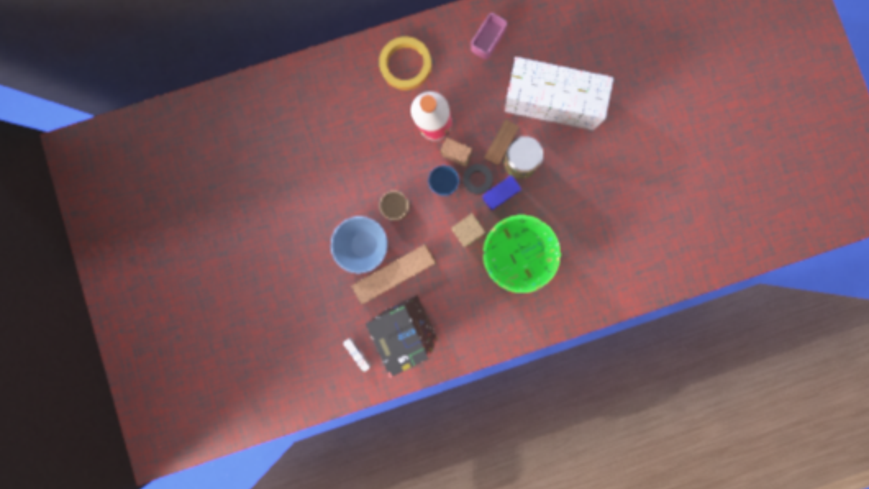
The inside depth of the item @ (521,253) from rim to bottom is 4.1in.
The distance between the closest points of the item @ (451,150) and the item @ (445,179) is 0.7in.
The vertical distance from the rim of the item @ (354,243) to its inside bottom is 2.1in.
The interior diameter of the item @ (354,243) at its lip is 4.0in.
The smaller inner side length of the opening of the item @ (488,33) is 1.4in.
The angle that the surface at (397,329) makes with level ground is 0°.
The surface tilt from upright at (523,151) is 90°.
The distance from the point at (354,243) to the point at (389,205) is 4.0in.
